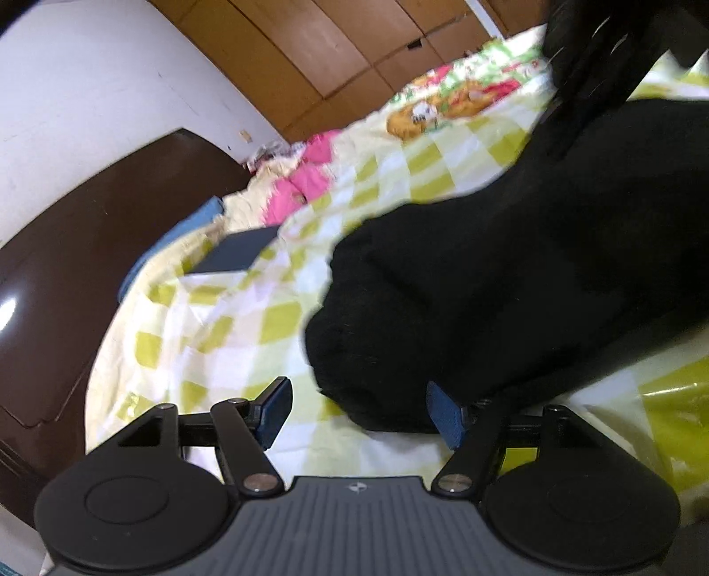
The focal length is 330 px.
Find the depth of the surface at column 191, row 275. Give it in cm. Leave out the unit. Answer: 60.3
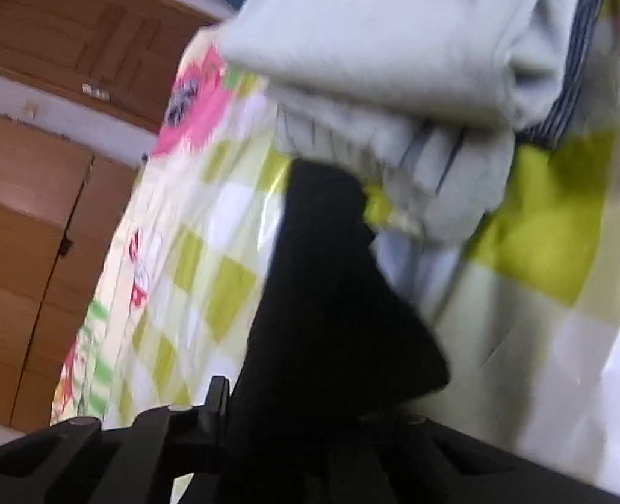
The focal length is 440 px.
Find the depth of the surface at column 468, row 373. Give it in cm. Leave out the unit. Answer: 13.2
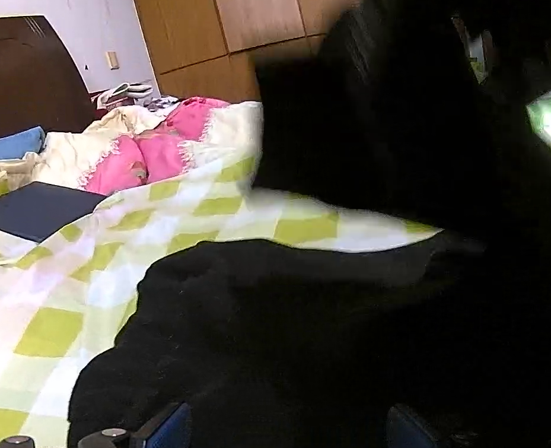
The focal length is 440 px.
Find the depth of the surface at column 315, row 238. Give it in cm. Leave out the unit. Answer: 36.2
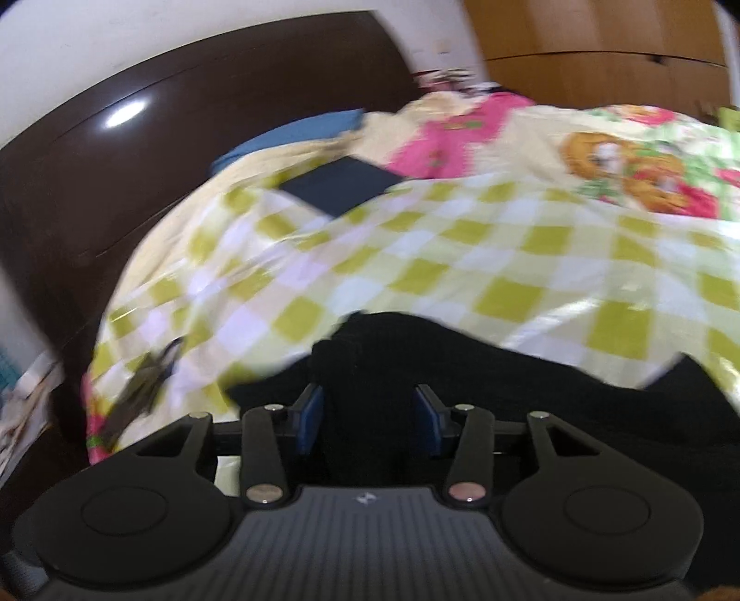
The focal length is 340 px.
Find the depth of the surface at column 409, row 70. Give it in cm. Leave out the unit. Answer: 117.1
